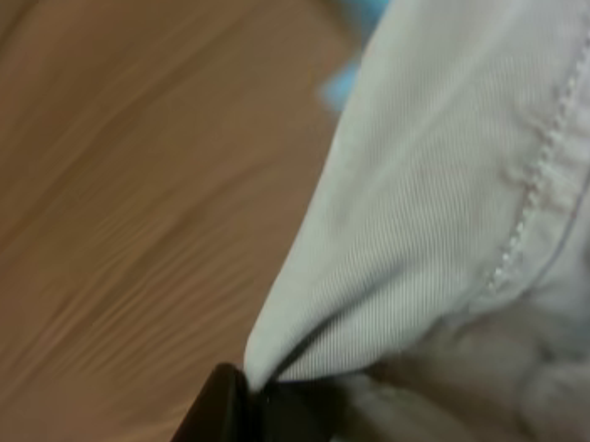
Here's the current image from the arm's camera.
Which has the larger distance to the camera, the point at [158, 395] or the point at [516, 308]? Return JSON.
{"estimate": "point at [158, 395]"}
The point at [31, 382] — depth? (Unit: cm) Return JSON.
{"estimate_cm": 48.2}
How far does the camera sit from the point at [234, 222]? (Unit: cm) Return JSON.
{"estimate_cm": 35.6}
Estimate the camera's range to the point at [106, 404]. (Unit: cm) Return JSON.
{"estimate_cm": 43.0}
